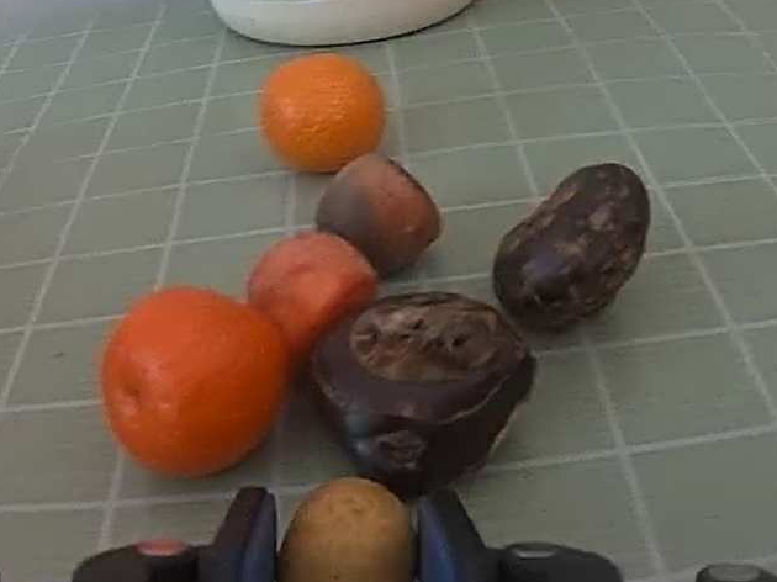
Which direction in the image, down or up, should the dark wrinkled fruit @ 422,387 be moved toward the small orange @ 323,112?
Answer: Up.
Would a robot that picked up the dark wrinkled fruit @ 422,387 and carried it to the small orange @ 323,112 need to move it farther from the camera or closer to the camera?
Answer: Farther.
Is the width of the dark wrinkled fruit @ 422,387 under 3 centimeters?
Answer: No.
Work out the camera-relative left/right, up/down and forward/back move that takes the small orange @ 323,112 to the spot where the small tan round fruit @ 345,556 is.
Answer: Right 0.6 centimeters; down 9.2 centimeters; back 14.2 centimeters.
